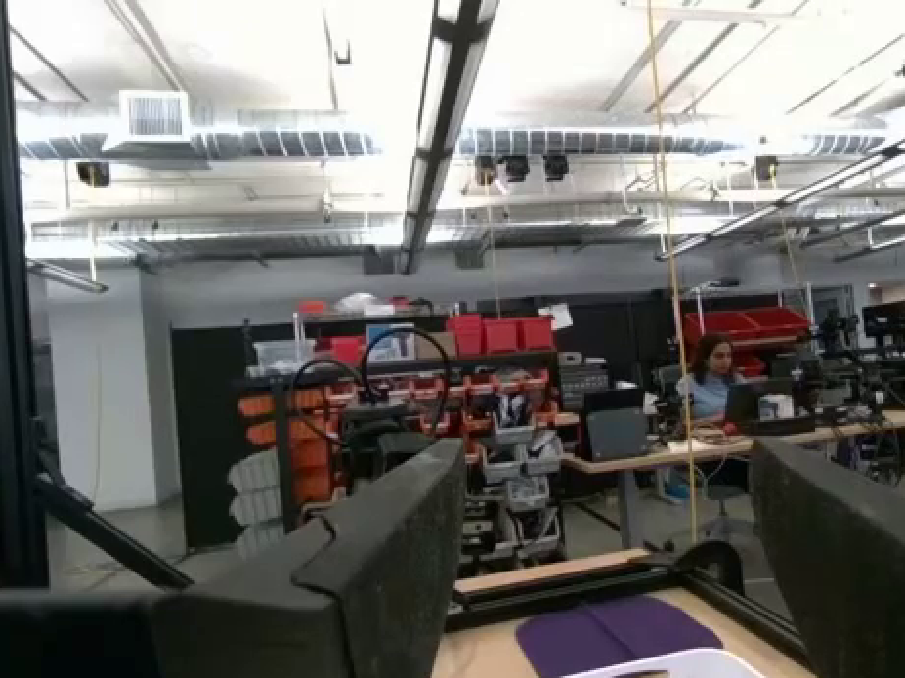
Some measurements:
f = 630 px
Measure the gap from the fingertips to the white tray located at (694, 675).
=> My estimate: 39.6 cm.
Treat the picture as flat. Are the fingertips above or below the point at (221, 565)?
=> The fingertips appear above the point at (221, 565) in the picture.
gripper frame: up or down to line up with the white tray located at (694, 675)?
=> It's down in the gripper's frame.
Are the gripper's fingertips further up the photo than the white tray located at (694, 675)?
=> Yes.
